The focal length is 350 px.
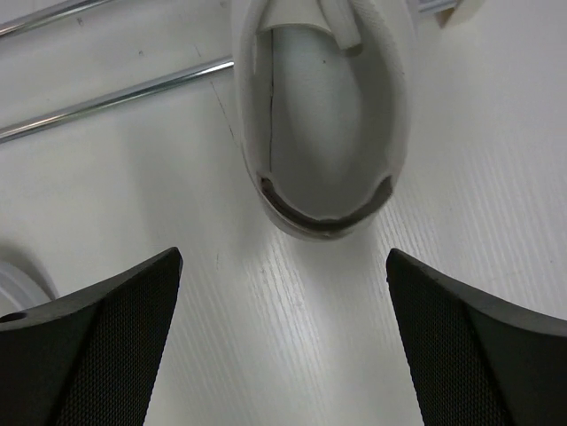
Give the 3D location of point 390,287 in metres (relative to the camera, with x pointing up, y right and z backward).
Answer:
(-0.030, 0.043, -0.144)

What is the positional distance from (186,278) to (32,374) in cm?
17.6

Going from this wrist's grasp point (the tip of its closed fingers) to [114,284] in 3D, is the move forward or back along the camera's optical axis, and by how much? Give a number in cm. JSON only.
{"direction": "back", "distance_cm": 4.8}

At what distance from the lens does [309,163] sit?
0.716 feet

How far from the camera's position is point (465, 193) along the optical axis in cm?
21.2

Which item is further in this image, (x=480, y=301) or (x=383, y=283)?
(x=383, y=283)

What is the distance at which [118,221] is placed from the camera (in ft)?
0.783

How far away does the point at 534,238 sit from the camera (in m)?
0.210

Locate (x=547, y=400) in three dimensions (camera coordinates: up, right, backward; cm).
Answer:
(-3.3, 4.6, -6.1)

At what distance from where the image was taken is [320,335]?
231 millimetres

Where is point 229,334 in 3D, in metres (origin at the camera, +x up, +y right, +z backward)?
(-0.082, -0.040, -0.238)

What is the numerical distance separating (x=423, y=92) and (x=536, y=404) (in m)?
0.184

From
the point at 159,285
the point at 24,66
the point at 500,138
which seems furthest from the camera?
the point at 24,66

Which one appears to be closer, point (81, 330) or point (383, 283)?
point (81, 330)

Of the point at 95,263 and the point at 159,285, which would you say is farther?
the point at 95,263

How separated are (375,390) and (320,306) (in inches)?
2.71

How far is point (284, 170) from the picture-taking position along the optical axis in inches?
8.60

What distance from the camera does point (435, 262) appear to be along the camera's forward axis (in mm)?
218

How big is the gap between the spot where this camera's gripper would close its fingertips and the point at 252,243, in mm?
83

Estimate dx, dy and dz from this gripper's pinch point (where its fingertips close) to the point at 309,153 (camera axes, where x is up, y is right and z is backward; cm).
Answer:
(5.5, 1.5, -6.8)

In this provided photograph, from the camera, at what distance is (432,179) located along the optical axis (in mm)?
213

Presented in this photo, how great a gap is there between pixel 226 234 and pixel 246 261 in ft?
0.073

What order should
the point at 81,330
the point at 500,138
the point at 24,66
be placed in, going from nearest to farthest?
the point at 81,330 → the point at 500,138 → the point at 24,66

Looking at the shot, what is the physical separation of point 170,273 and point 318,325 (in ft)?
0.417

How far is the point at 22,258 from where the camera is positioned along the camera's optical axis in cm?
25.0

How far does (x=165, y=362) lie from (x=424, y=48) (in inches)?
10.59

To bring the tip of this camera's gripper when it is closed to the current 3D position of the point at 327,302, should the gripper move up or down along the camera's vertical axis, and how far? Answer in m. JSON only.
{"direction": "down", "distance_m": 0.040}
